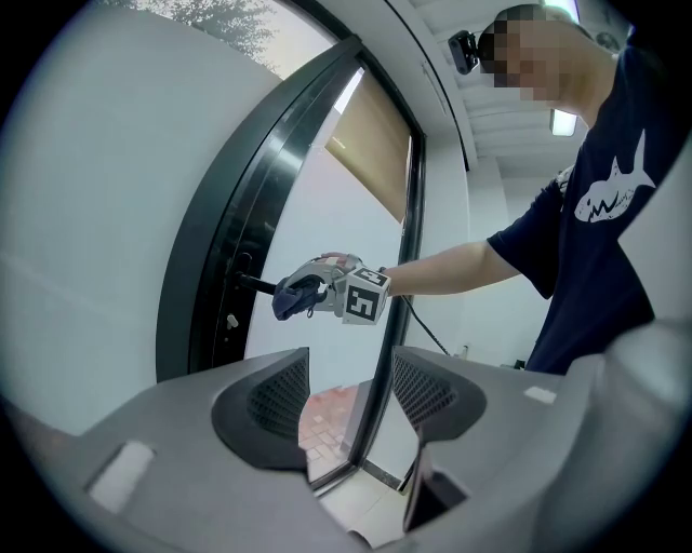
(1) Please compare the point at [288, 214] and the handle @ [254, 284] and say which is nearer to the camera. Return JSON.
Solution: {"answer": "handle @ [254, 284]"}
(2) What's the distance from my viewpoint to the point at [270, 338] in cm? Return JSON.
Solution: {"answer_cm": 38.9}
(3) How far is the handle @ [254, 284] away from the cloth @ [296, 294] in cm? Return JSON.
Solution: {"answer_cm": 8.9}
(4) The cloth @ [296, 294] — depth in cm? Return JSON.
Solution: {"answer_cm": 30.3}
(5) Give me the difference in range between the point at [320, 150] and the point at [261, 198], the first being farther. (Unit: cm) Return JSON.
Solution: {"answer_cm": 13.5}
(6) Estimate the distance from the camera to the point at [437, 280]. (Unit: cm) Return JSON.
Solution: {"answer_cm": 30.5}
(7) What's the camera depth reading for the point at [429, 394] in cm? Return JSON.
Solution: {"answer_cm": 5.7}
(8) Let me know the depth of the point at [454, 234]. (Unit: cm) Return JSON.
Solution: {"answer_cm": 84.3}
